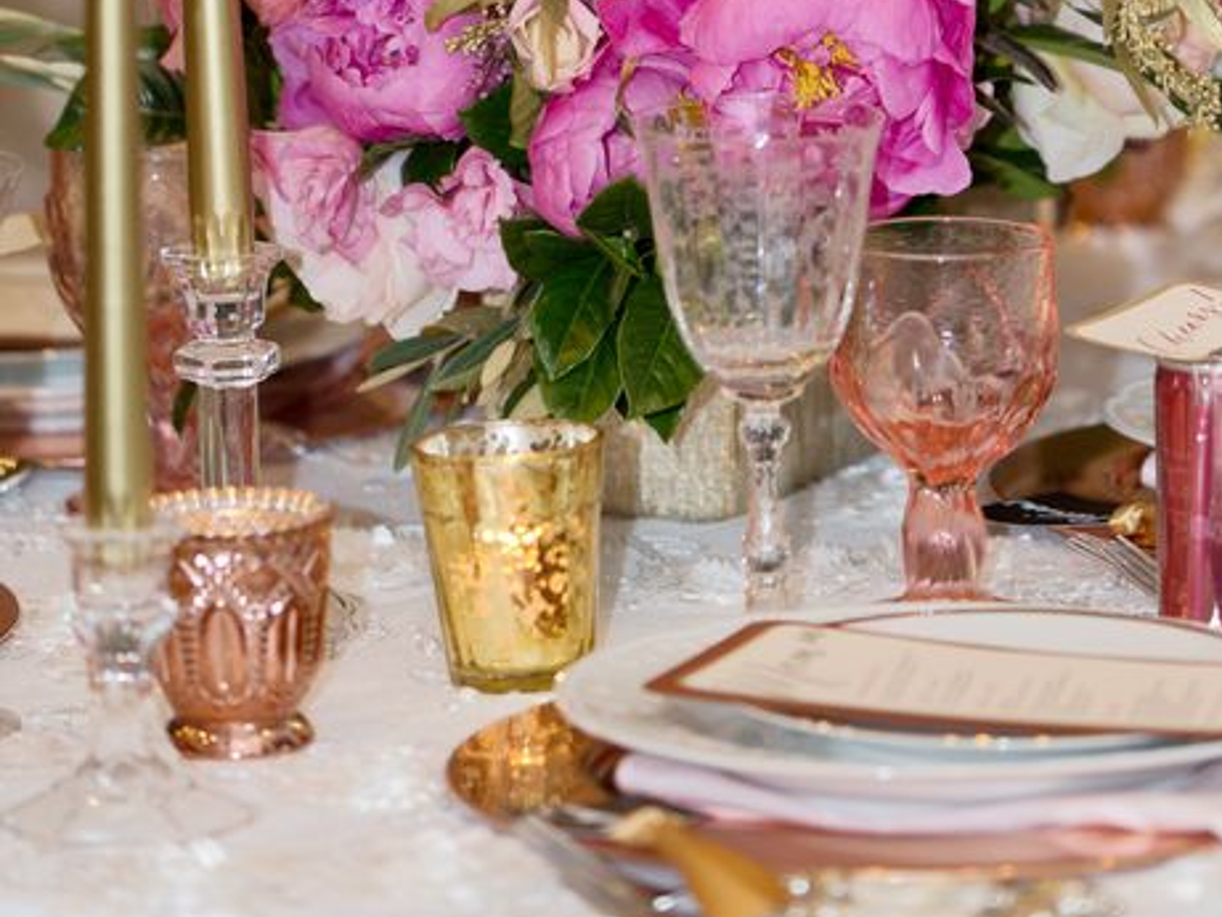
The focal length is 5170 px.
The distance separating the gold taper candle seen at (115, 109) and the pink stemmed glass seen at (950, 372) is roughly 0.4 meters.
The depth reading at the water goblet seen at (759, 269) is 1.7 meters.
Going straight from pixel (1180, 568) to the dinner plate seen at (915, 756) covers 0.2 meters.
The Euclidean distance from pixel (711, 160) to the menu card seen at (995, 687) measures 0.2 meters.
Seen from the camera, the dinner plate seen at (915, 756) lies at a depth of 1.6 meters.
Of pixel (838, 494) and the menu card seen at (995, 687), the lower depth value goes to the menu card seen at (995, 687).
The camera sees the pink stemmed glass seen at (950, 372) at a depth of 1.8 meters.
